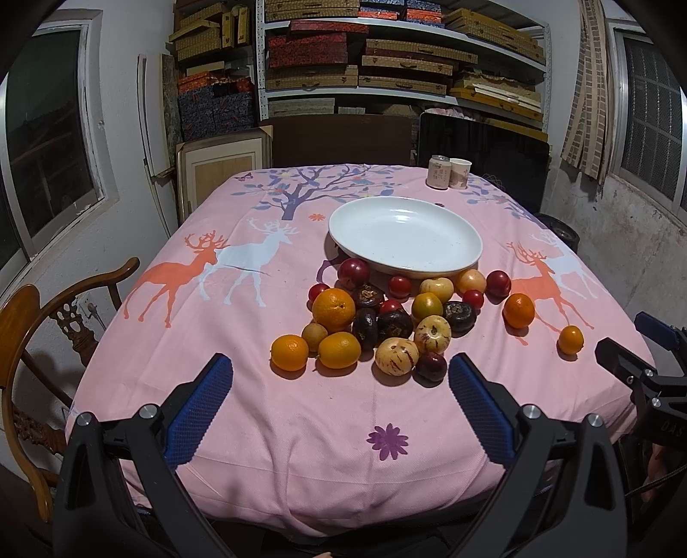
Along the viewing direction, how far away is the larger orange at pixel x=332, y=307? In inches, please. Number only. 10.7
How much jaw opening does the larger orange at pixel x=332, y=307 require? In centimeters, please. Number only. 4.4
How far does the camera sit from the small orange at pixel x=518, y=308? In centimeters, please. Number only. 27.0
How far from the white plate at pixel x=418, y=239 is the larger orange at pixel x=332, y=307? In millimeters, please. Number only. 241
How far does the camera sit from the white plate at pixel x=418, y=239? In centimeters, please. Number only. 43.7
